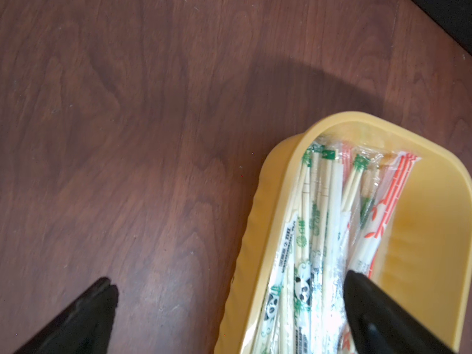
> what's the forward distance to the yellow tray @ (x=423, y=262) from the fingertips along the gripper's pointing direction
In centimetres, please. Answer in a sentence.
Ignoring sideways offset, the yellow tray is ahead of the fingertips along the tool axis by 7.4cm.
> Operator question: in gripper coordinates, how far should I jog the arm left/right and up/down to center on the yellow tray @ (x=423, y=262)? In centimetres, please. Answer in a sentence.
The in-plane displacement from the gripper axis to the yellow tray @ (x=423, y=262) amounts to 15.7cm to the right and 8.6cm down.
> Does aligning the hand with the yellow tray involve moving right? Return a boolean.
True
